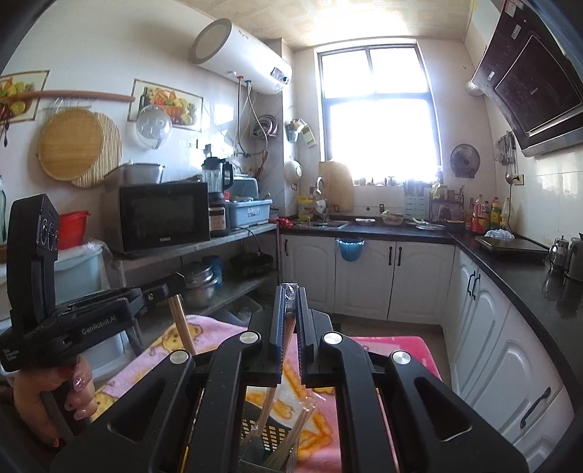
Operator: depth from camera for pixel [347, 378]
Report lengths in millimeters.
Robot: ~57 millimeters
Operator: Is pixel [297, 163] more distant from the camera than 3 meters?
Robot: nope
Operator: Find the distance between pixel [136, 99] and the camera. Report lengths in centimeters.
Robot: ~87.8 centimeters
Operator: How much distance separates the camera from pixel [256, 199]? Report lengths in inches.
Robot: ~62.6 inches
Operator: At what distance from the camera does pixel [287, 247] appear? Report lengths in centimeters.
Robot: ~168.4 centimeters
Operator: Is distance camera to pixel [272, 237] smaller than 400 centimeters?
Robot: yep
